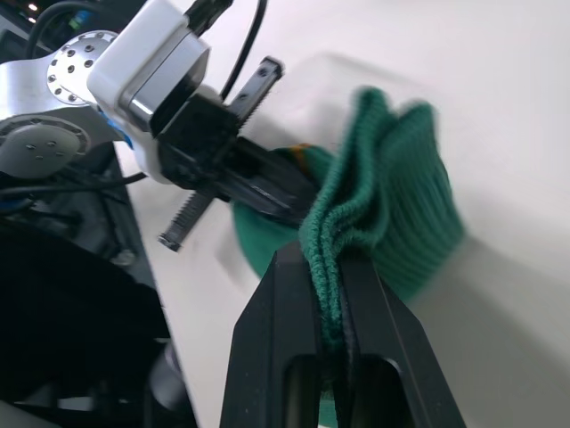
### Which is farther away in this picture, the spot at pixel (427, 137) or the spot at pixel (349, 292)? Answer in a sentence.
The spot at pixel (427, 137) lies farther out.

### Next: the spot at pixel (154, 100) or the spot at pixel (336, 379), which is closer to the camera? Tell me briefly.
Looks like the spot at pixel (336, 379).

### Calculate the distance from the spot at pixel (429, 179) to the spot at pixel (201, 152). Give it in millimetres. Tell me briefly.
Around 104 millimeters.

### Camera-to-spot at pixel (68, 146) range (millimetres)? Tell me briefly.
About 230 millimeters from the camera.

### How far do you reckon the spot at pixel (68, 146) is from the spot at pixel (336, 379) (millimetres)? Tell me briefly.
Looks like 237 millimeters.

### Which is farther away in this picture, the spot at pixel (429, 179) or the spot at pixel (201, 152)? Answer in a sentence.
The spot at pixel (201, 152) is farther.

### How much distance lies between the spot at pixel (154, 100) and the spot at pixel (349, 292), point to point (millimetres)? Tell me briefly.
About 103 millimeters.

